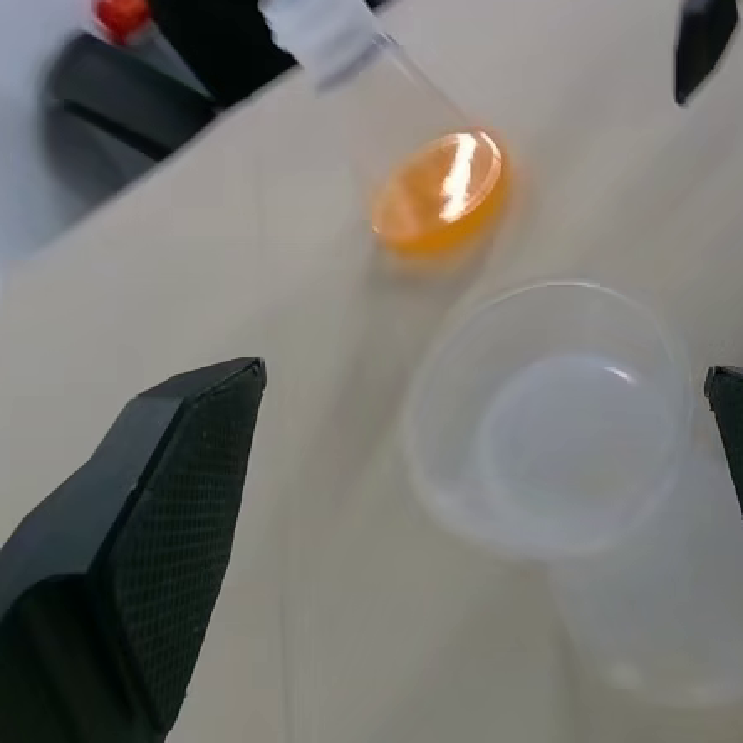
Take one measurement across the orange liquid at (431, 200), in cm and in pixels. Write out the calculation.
Real size ≈ 9.7 cm
Edges: (374, 229), (506, 163)
Size in the image = √((506 − 374)² + (229 − 163)²) = 148 px
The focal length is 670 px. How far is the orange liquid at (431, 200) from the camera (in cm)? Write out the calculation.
Depth = focal length × real size / size in the image = 670 × 9.7 / 148 = 43.9 cm
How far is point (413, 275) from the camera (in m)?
0.43
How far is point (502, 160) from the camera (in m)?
0.43
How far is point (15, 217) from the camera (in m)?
0.85
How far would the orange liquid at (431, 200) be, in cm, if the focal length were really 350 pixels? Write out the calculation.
Depth = focal length × real size / size in the image = 350 × 9.7 / 148 = 22.9 cm
